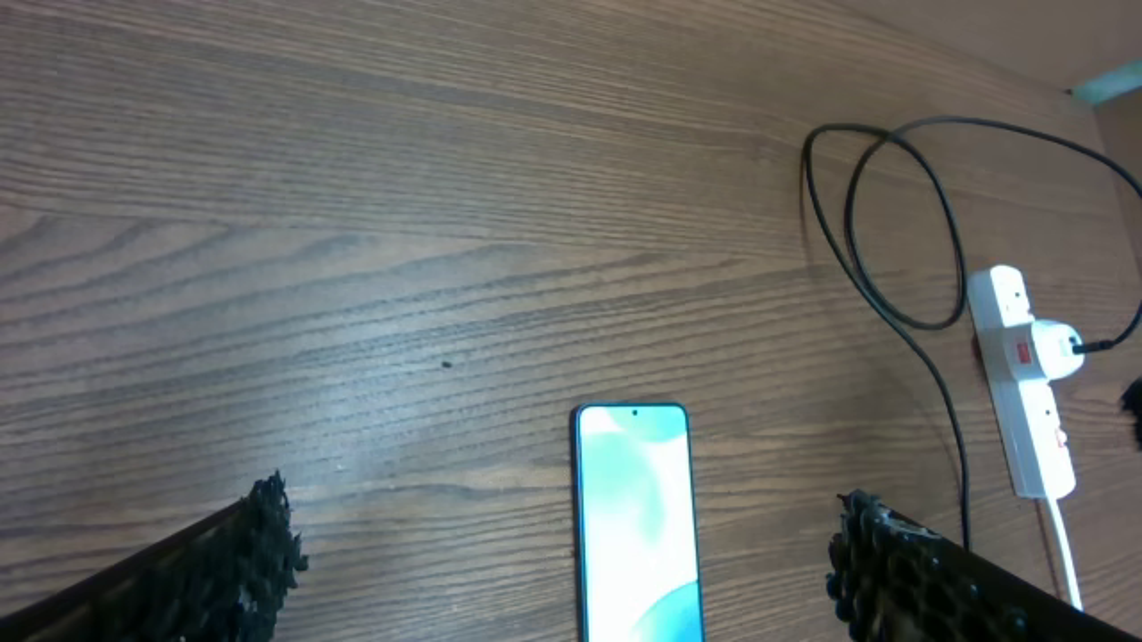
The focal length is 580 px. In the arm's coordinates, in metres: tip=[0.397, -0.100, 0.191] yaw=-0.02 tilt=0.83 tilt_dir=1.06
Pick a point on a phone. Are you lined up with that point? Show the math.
Phone: pixel (636, 516)
Spot straight below the gripper: (368, 490)
Error right in the image ~ 0.141 m
Error up in the image ~ -0.014 m
Image right, in the arm's axes = (cos(yaw), sin(yaw)) = (cos(-0.02), sin(-0.02)) = (1.000, -0.020)
Image up, in the arm's axes = (-sin(yaw), cos(yaw)) = (0.020, 1.000)
Move = error right * image right + error up * image up = 0.141 * (1.000, -0.020) + (-0.014) * (0.020, 1.000) = (0.141, -0.017) m
Goal = tip + move = (0.397, -0.100) + (0.141, -0.017) = (0.538, -0.117) m
Distance to move = sqrt(0.141**2 + (-0.017)**2) = 0.142 m
Lined up (within 0.02 m)? 0.142 >= 0.02, so no
